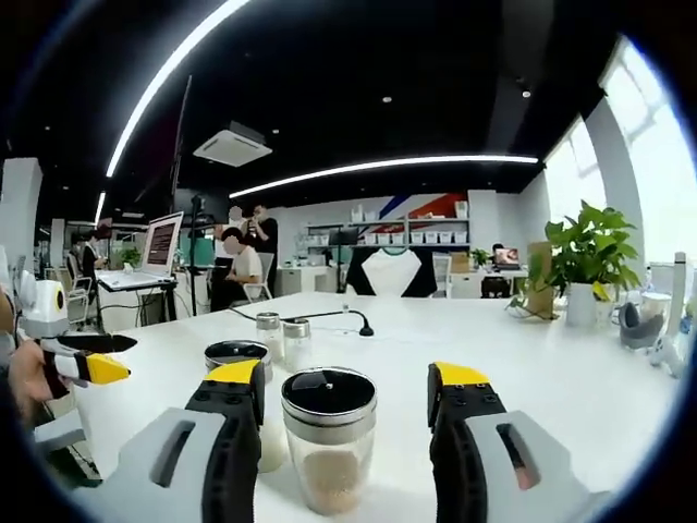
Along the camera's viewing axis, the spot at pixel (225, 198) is 2048 mm out.
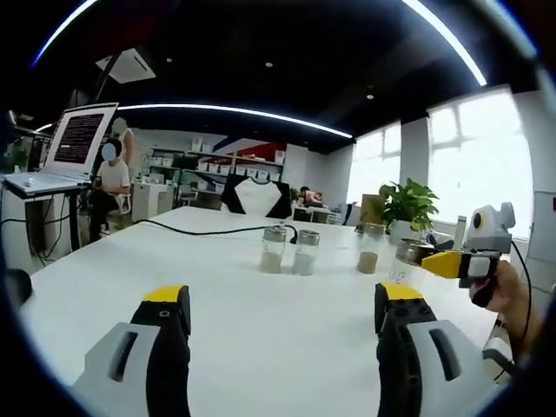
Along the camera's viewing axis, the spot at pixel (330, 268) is 418 mm out.
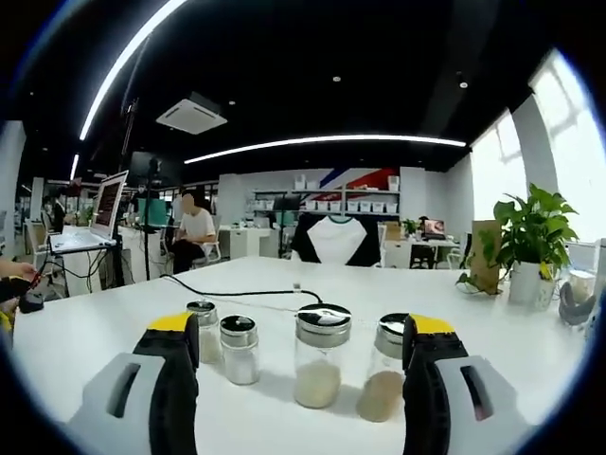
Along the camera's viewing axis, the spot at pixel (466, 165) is 2884 mm out.
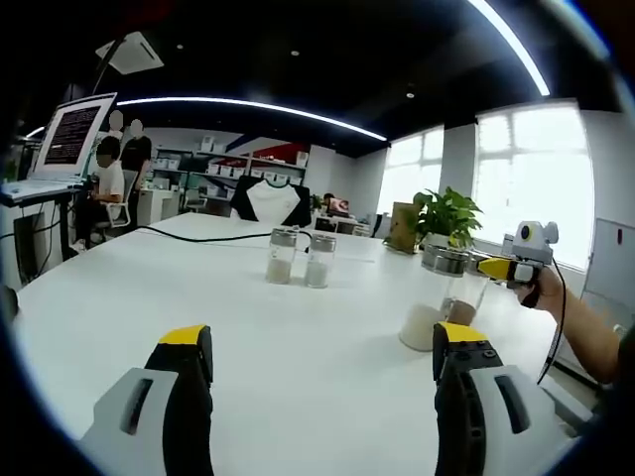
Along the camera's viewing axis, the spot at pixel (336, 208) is 3454 mm out.
